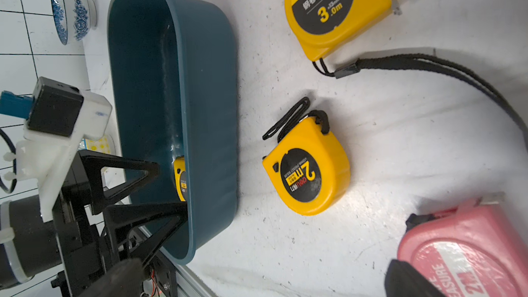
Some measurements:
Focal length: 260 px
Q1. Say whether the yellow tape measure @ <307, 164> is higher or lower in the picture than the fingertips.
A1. higher

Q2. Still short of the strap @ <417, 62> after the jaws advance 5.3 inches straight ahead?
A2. no

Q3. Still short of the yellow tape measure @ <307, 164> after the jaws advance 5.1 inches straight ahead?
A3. no

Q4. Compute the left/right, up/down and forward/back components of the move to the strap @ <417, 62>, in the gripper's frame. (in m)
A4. right: 0.08 meters, up: 0.06 meters, forward: 0.07 meters

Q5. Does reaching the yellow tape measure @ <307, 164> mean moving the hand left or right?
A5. right

